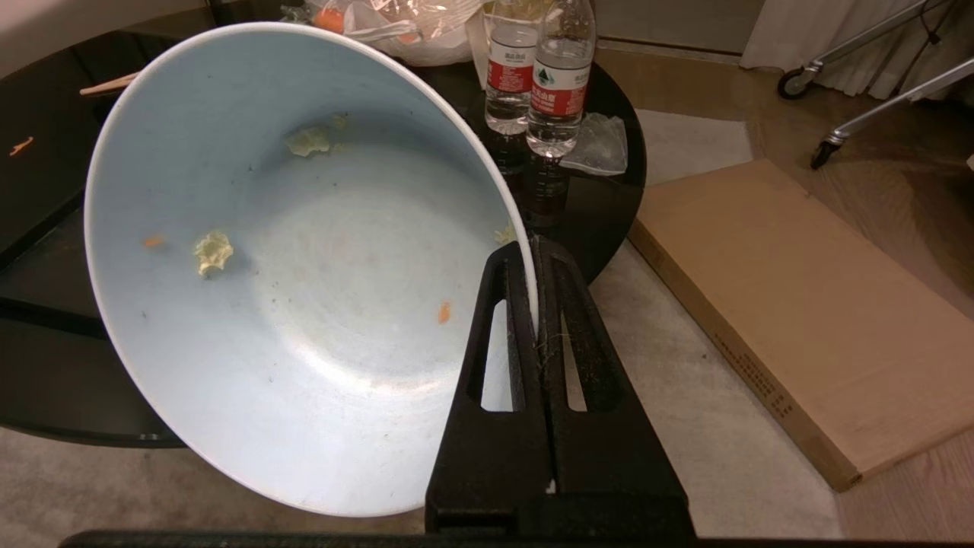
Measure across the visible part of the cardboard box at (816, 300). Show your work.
True size ≈ 69.1 cm
Edge pixels: (711, 173), (934, 443)
Size in the image = √((934 - 711)² + (443 - 173)²) = 350 px
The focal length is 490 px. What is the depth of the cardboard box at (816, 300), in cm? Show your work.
Depth = focal length × true size / size in the image = 490 × 69.1 / 350 = 96.7 cm
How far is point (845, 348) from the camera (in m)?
0.890
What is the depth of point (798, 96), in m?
1.599
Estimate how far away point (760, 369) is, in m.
0.877
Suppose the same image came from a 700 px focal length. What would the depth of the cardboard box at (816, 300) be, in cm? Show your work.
Depth = focal length × true size / size in the image = 700 × 69.1 / 350 = 138.2 cm
